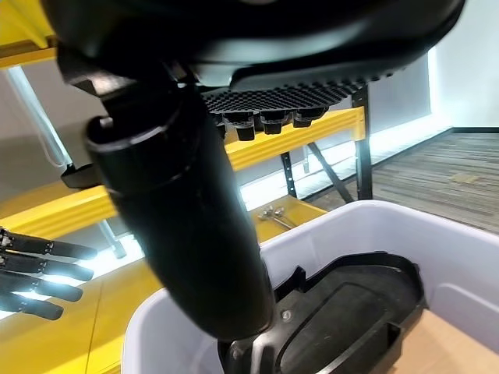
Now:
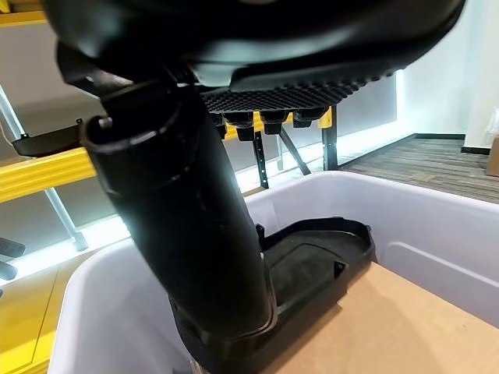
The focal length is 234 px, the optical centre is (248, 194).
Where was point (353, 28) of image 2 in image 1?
on the gripper
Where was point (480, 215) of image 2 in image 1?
out of view
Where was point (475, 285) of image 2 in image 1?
out of view
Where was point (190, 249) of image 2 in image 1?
on the gripper
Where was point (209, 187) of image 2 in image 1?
on the gripper
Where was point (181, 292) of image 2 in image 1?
on the gripper
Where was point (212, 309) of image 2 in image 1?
on the gripper
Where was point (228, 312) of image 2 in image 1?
on the gripper
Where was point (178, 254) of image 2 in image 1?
on the gripper
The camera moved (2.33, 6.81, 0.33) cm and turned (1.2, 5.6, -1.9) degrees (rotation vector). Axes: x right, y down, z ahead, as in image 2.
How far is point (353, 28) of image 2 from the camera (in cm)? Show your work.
Same point in image 1: it moves with the camera, so can't triangulate
Depth by eye: about 4.3 cm
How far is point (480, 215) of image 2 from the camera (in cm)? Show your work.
Same point in image 1: out of view, so can't triangulate
Depth by eye: about 22.1 cm
